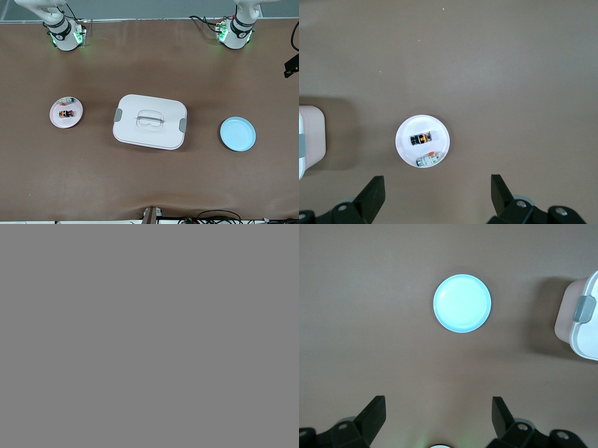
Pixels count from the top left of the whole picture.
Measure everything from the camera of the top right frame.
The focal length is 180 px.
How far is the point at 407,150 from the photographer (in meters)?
0.63

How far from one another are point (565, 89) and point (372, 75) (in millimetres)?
663

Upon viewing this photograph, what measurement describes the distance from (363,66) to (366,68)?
0.035 ft

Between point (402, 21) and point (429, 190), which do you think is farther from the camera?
point (429, 190)

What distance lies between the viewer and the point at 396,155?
63.7cm

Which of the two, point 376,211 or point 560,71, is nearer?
point 376,211

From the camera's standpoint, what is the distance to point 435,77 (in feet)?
2.01

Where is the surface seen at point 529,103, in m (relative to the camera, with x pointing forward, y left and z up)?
(0.622, -0.276, 0.031)

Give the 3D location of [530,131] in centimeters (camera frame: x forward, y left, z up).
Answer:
(63.1, -28.4, -6.7)

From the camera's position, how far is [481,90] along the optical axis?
0.62 metres

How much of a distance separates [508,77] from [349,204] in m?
0.59

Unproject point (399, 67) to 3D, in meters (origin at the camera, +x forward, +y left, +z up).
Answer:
(0.607, 0.169, 0.151)

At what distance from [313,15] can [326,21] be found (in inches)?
1.71

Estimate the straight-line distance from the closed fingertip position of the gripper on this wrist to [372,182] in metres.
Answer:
0.06

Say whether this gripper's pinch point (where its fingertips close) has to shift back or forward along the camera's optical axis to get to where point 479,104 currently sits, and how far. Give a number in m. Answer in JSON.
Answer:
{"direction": "forward", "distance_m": 0.457}

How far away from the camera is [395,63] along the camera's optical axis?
60.6 centimetres

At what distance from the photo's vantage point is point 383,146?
24.92 inches

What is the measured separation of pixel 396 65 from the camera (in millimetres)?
607

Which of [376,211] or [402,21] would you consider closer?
[376,211]

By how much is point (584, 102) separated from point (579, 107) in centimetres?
2.5

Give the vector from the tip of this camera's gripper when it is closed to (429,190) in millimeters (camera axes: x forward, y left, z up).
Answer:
(485, 61, -221)

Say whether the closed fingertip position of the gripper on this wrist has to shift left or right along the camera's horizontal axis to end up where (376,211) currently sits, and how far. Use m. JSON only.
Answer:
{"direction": "left", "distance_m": 0.043}

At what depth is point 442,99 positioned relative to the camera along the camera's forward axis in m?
0.62

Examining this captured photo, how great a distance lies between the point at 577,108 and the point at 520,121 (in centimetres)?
20.4

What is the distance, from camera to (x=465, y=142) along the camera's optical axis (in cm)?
63.3
